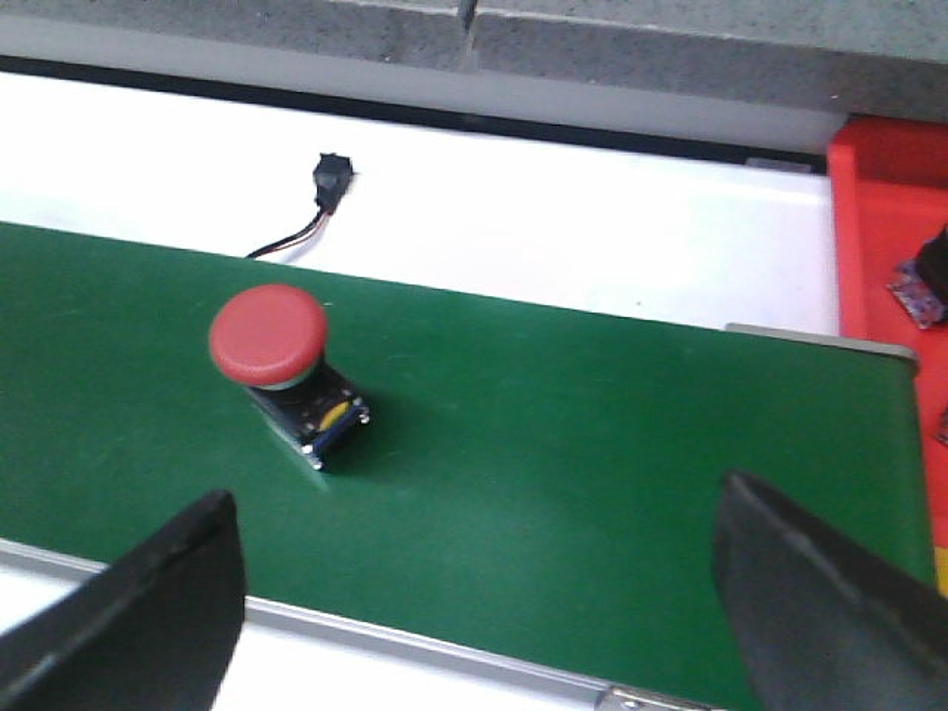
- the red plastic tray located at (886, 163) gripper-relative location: Right: 24 centimetres, up: 2 centimetres and forward: 34 centimetres
